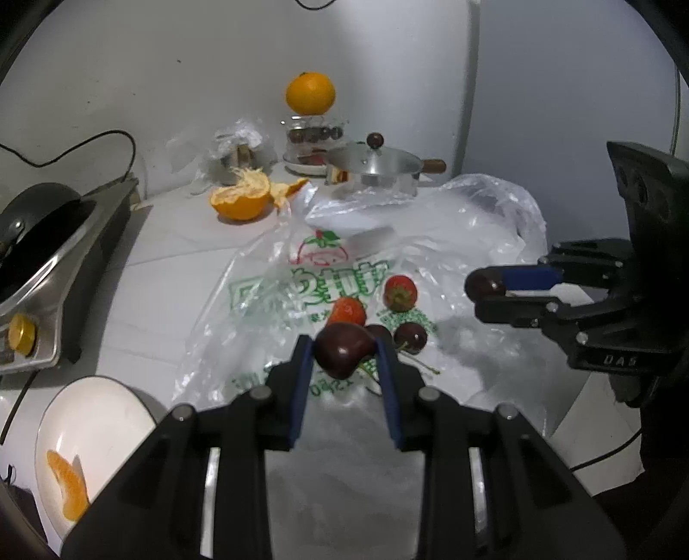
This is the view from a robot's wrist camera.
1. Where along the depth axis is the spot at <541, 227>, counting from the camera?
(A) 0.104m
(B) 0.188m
(B) 0.188m
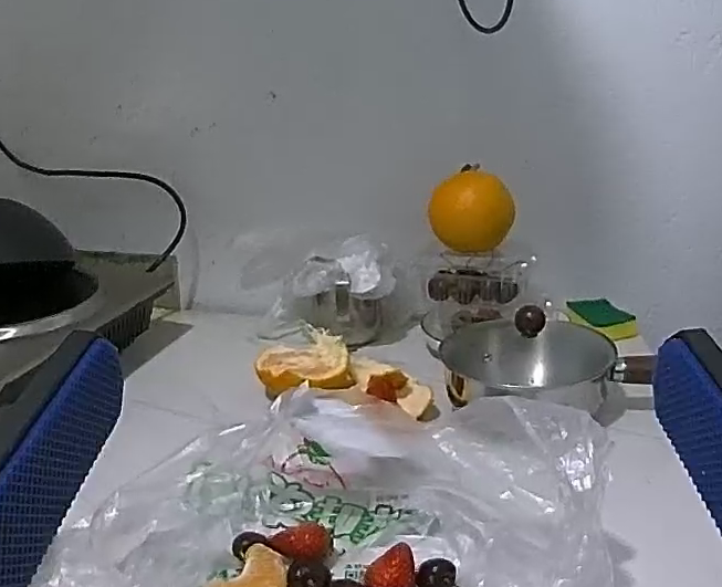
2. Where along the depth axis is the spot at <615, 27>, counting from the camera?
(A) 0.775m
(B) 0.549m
(A) 0.775m
